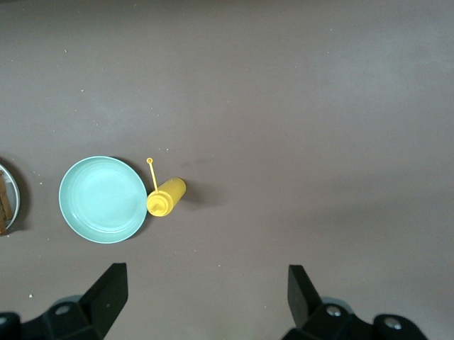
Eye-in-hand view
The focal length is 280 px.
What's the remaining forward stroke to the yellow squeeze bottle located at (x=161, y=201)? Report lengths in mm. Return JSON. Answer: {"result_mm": 308}
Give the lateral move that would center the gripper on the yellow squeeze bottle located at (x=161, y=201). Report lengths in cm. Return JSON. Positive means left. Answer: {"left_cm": 10.2}
